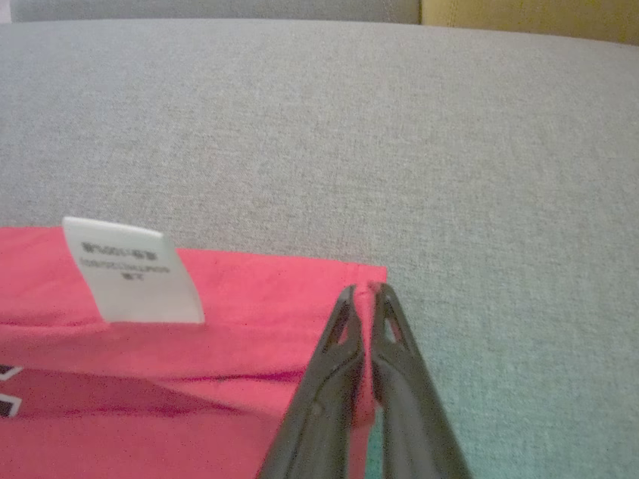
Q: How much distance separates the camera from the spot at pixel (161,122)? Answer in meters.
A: ~0.247m.
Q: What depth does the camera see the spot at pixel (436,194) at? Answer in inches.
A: ~7.8in.
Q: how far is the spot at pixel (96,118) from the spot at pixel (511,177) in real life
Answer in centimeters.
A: ~25.7cm.
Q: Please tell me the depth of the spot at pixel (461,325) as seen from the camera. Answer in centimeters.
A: ~15.7cm.
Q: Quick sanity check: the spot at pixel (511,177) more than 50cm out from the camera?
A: Nope.
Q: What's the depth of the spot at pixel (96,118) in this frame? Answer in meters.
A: ~0.256m.
